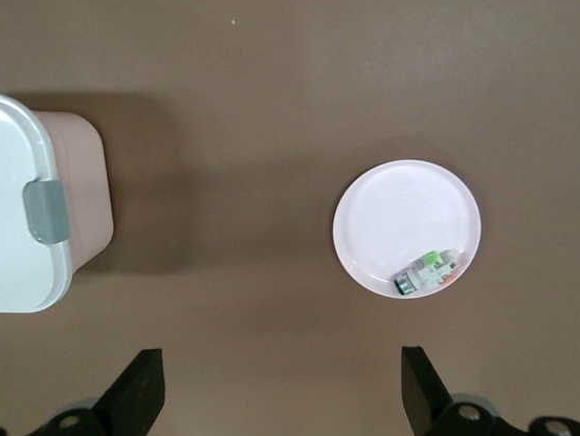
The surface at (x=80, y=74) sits 21.1 in from the camera.
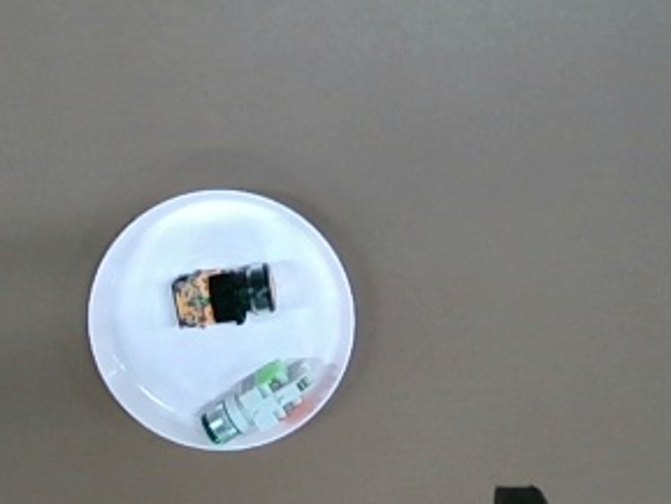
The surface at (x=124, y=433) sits 25.7 in from the camera.
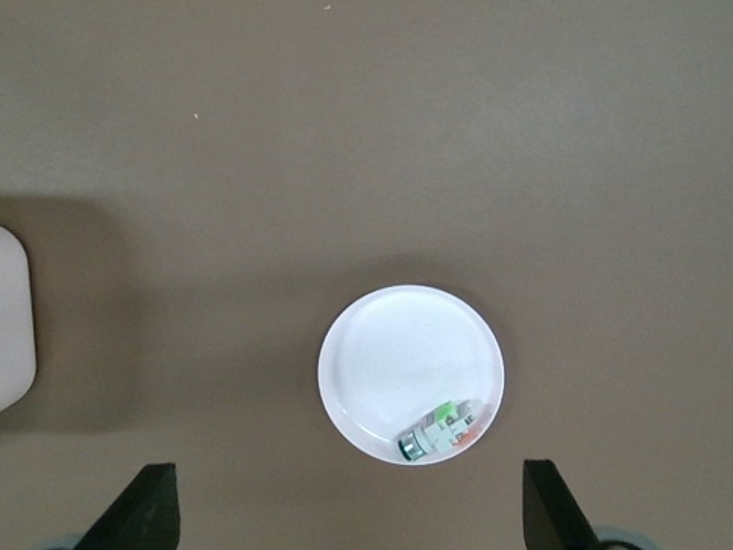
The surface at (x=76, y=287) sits 24.8 in from the camera.
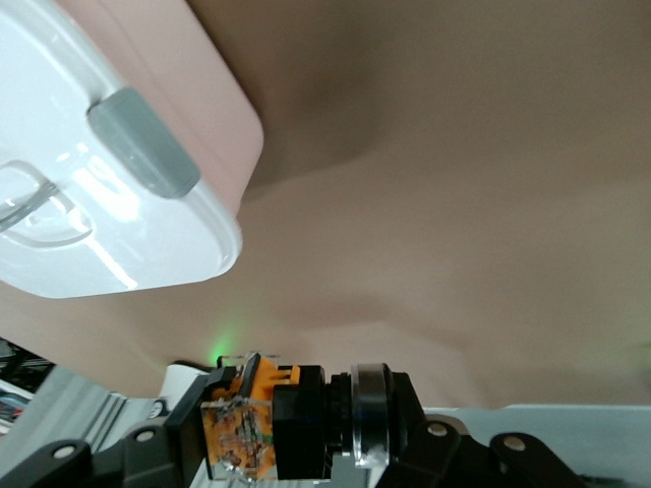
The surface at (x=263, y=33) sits 12.2 in from the camera.
